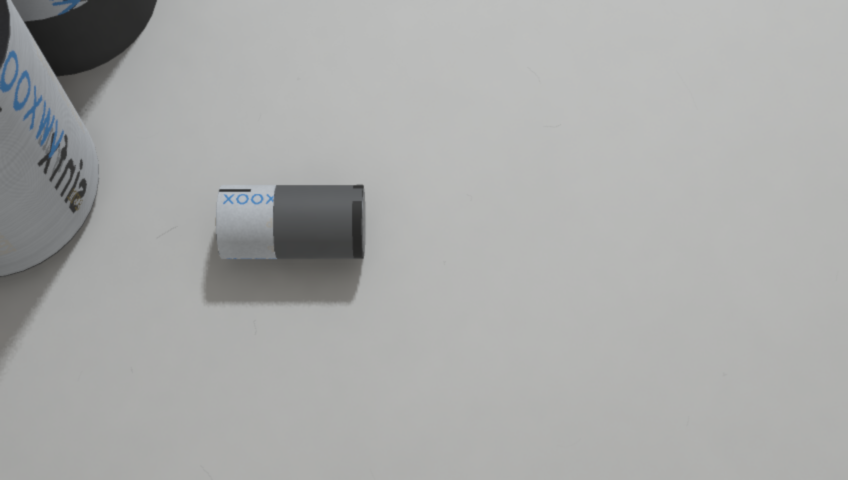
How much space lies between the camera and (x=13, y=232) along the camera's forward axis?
38.6 cm

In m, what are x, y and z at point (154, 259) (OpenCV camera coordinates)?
(-0.096, 0.007, 0.420)

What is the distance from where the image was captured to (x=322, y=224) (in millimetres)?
399

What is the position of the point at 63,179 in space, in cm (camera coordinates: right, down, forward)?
(-12.0, -2.0, 39.1)

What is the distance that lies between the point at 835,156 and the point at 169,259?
0.247 meters

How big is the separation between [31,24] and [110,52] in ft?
0.127

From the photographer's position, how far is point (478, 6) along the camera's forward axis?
0.458m

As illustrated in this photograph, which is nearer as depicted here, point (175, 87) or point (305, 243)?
point (305, 243)

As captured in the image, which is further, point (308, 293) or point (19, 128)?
point (308, 293)

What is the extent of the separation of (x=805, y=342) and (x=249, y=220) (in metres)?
0.198

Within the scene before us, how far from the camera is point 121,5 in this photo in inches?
16.86

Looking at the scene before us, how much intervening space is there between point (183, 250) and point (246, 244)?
3.3 centimetres

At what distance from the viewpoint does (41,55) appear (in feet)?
1.210

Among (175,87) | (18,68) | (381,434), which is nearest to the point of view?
(18,68)

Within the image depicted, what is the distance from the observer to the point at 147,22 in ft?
1.486

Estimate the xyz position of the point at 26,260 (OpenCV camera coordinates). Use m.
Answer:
(-0.138, 0.007, 0.407)

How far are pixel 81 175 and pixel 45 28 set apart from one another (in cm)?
5.5

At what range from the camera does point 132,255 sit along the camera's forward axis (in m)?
0.420

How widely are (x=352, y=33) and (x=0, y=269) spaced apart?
0.156 m

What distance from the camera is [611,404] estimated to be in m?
0.403

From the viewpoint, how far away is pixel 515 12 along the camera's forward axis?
0.457m

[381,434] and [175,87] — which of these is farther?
[175,87]

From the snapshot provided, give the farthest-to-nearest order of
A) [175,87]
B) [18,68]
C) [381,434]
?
[175,87] > [381,434] > [18,68]
